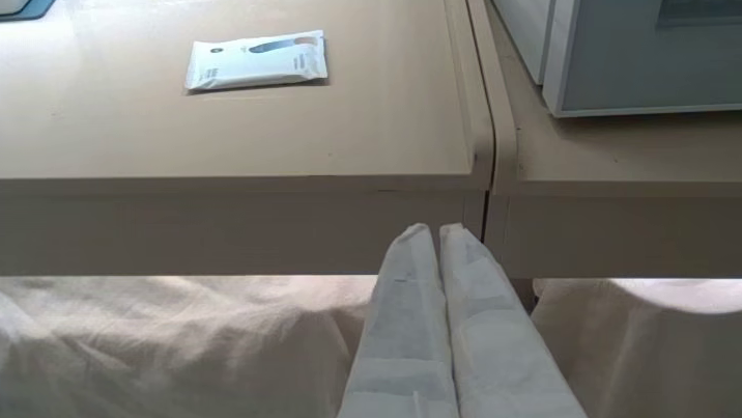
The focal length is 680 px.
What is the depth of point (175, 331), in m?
0.813
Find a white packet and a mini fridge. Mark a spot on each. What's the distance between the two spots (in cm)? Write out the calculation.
White packet: at (279, 59), depth ~ 61.4 cm
Mini fridge: at (638, 26), depth ~ 47.5 cm
Difference across the image ~ 27.5 cm
Depth difference = 61.4 - 47.5 = 13.9 cm
Total distance = sqrt(difference across the image**2 + depth difference**2) = sqrt(27.5**2 + 13.9**2) = 30.8 cm
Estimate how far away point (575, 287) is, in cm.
81.1
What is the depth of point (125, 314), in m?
0.833
